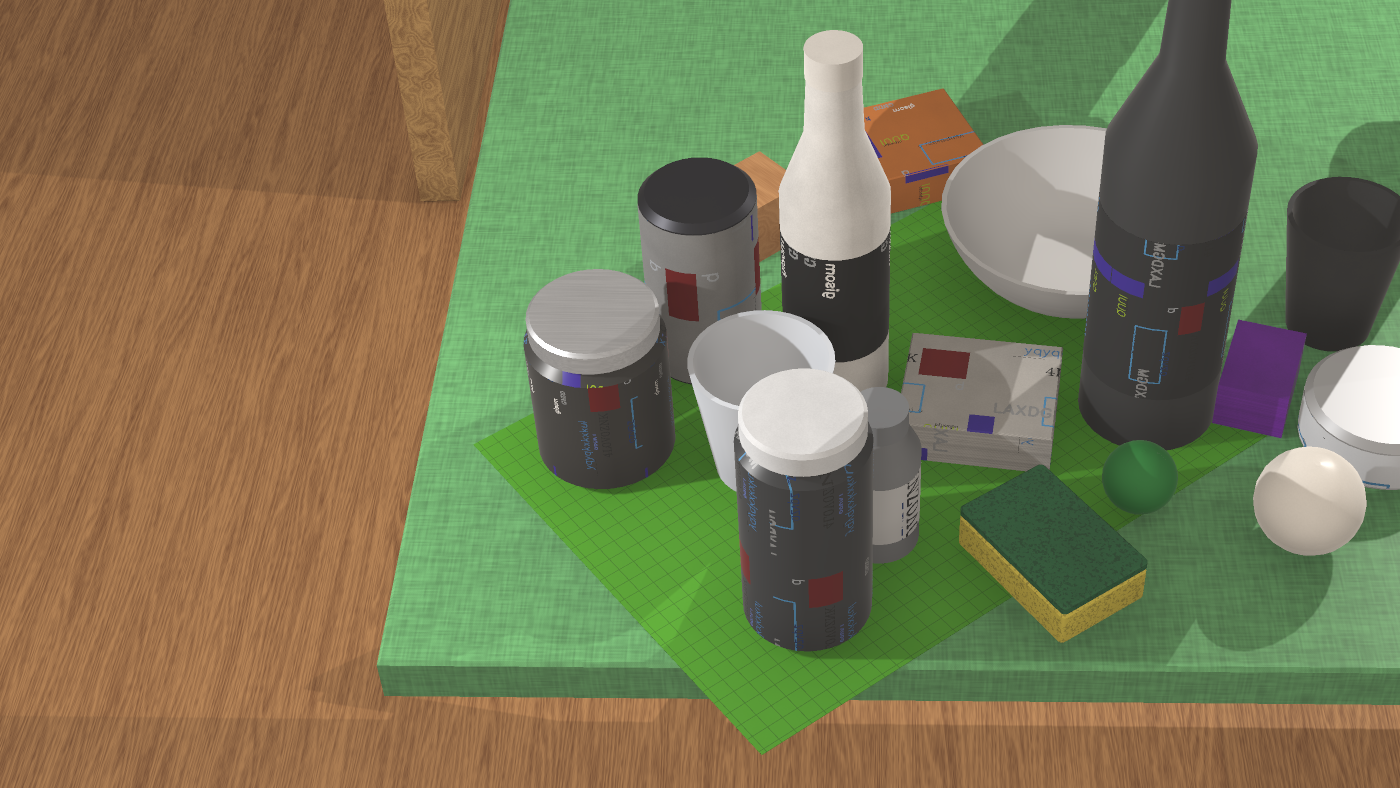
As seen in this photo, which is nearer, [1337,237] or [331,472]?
[1337,237]

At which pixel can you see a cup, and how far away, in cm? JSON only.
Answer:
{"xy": [1335, 278], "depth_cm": 117.9}

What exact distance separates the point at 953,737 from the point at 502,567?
0.83 metres

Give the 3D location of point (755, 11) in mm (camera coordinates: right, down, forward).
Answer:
(39, -271, 1502)

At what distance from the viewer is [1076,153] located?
51.49 inches

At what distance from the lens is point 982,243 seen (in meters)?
1.29

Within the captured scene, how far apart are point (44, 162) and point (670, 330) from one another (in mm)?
1564

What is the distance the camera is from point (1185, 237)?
1068 mm

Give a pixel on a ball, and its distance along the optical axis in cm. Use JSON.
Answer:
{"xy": [1139, 477], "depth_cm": 111.6}

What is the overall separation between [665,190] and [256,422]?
1.14 metres

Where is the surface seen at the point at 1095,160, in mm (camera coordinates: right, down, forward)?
(244, -144, 1306)

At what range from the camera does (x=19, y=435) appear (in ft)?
7.25

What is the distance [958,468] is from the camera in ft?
3.85

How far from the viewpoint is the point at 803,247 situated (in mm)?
1131

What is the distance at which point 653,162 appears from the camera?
138.4cm

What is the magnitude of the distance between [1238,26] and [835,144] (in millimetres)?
490

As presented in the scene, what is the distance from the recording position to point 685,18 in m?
1.50

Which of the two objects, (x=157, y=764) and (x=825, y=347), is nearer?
(x=825, y=347)

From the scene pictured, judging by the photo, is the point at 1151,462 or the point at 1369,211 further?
the point at 1369,211
